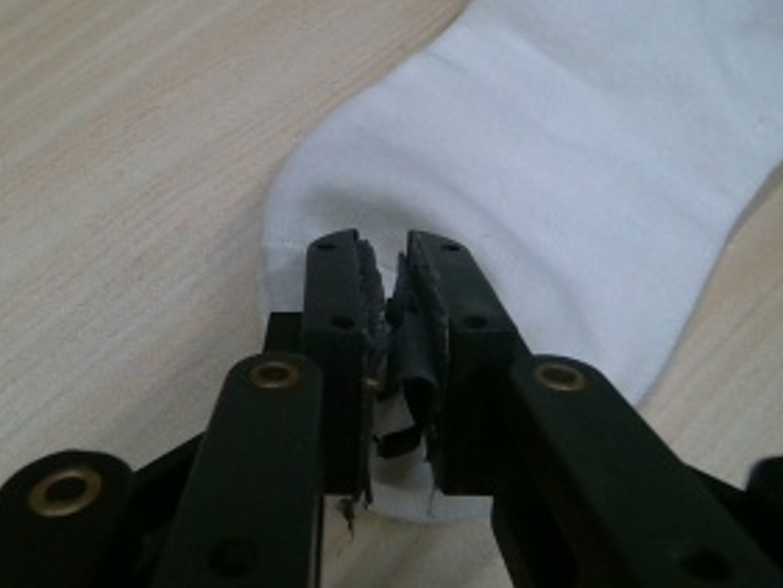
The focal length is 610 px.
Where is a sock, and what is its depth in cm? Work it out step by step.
Pixel: (575, 137)
Edges: (431, 46), (717, 249)
Apparent size = sqrt((717 - 431)^2 + (249 - 46)^2) = 351 px
Actual size: about 8.0 cm
Distance = focal length * actual size / apparent size = 610 * 8.0 / 351 = 13.9 cm
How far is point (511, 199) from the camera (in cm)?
11.9
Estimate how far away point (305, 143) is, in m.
0.129
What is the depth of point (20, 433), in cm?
11.2
